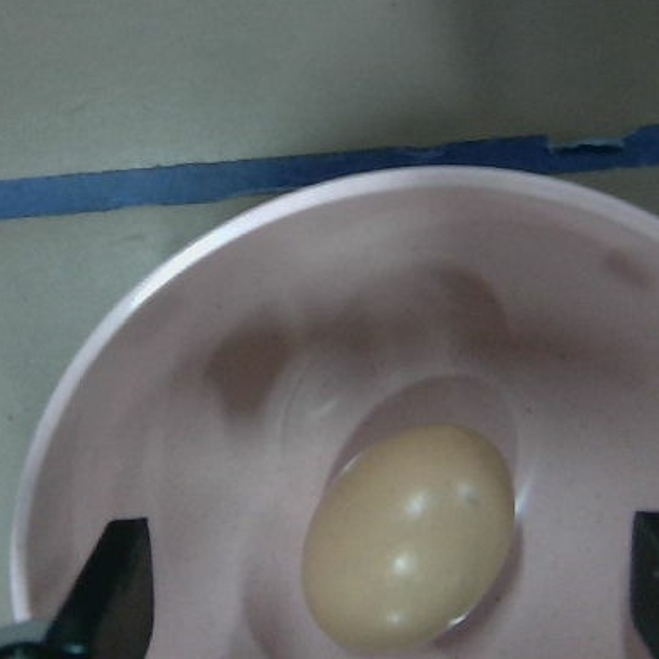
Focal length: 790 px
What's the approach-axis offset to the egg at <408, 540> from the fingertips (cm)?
0.9 cm forward.
